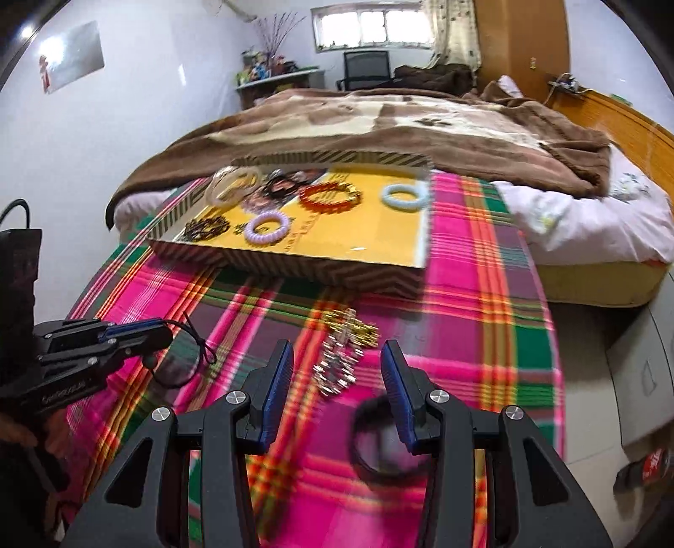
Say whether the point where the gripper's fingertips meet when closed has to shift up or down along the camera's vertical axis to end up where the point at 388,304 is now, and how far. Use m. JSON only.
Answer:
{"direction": "up", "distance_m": 0.020}

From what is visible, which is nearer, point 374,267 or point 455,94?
point 374,267

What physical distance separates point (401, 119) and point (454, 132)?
0.211 metres

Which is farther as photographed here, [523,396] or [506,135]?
[506,135]

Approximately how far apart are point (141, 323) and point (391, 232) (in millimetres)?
240

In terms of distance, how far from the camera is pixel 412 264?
8.75 inches

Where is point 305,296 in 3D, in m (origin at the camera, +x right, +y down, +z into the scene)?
(-0.025, 0.011, 0.215)

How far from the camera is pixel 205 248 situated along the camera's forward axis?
22.8 cm

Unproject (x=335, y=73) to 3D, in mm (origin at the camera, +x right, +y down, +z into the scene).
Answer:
(9, -2025, 1913)

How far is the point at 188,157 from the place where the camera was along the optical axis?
62.6cm

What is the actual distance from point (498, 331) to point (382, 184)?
0.239 metres

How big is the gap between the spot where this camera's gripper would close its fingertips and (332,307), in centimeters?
7.6

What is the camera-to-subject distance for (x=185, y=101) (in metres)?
1.307

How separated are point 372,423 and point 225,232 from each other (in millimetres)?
264

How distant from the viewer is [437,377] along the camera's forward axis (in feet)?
0.502

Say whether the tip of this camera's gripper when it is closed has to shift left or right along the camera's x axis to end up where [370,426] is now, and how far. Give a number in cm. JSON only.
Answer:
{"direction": "right", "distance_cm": 2.0}

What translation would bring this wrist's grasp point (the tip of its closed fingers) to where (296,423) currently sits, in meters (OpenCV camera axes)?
(-0.025, 0.051, 0.014)

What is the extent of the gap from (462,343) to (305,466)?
0.133 meters

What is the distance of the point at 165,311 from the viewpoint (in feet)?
0.723

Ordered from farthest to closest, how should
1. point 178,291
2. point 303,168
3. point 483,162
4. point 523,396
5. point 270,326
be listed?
1. point 483,162
2. point 303,168
3. point 178,291
4. point 270,326
5. point 523,396

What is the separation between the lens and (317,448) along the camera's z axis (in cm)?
13.1

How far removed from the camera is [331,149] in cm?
57.2

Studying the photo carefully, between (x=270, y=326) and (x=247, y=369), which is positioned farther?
(x=270, y=326)

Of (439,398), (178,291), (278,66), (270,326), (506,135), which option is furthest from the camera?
(278,66)

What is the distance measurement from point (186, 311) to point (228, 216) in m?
0.153

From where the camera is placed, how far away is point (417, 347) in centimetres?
17.0

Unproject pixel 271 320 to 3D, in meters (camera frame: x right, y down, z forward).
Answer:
(-0.050, 0.030, 0.201)
